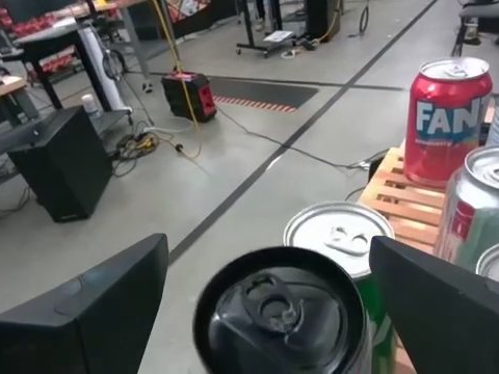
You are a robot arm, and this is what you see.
how far from the can @ (451, 86) are the gripper tips right now
Answer in mm. Reply in plain English. Distance is 271 millimetres.
